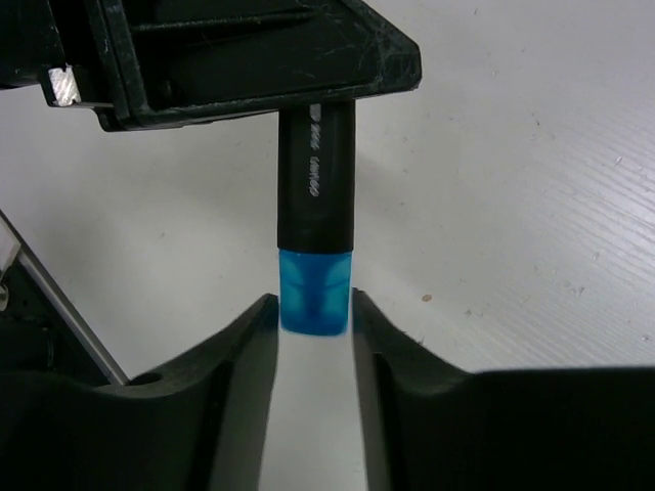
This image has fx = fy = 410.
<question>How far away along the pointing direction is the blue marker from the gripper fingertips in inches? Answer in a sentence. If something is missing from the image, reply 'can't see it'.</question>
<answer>Looking down the gripper's axis, the fingertips are behind the blue marker by 0.5 inches.</answer>
